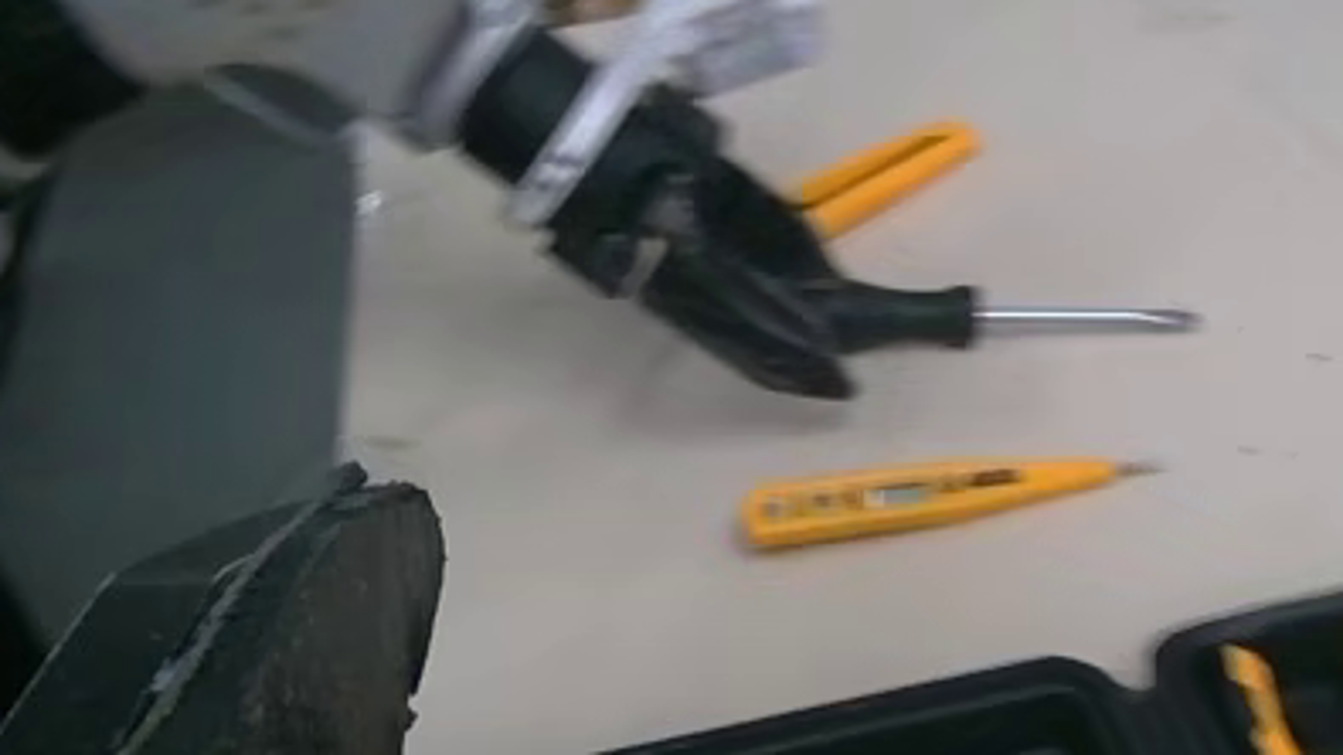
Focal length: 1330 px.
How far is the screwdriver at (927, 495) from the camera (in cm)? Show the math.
Real span ~ 12.5 cm
Endpoints: (741, 519), (1156, 467)
Span in the image = sqrt((1156 - 741)**2 + (519 - 467)**2) = 418 px
Depth = focal length * real span / span in the image = 1330 * 12.5 / 418 = 39.8 cm
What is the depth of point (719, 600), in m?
0.368
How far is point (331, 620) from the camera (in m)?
0.076
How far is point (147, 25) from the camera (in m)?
0.330
